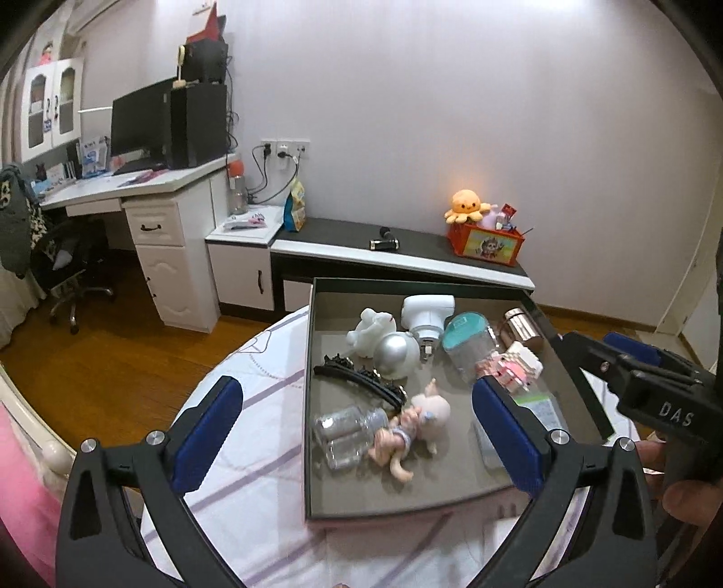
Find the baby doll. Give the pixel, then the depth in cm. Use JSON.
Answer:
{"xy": [414, 428], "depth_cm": 19.0}

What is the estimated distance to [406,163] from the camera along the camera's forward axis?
1.180 metres

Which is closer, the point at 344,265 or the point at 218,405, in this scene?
the point at 218,405

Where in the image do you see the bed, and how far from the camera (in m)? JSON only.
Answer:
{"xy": [253, 434], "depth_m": 0.204}

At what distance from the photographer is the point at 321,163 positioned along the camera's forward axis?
1.208 metres

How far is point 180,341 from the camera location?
1.132 metres

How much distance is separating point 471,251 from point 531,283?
329mm

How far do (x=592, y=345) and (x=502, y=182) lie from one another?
1.366 meters

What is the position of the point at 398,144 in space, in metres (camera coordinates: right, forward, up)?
(0.199, 1.127, 0.701)

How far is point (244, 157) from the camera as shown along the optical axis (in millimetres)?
1183

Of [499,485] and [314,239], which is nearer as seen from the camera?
[499,485]

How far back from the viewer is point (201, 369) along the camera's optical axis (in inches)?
40.92

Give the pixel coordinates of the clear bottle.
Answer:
(345, 434)

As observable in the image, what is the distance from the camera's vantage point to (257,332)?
4.142ft

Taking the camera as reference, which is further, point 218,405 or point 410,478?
point 410,478

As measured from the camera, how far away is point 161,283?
101.5 centimetres

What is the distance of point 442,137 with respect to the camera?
108.5 cm

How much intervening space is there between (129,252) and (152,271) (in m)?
1.029

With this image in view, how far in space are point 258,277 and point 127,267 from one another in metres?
1.304

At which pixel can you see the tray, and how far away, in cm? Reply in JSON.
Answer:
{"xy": [308, 407], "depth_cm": 18.5}

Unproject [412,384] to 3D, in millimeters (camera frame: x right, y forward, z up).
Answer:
(57, 263, -86)
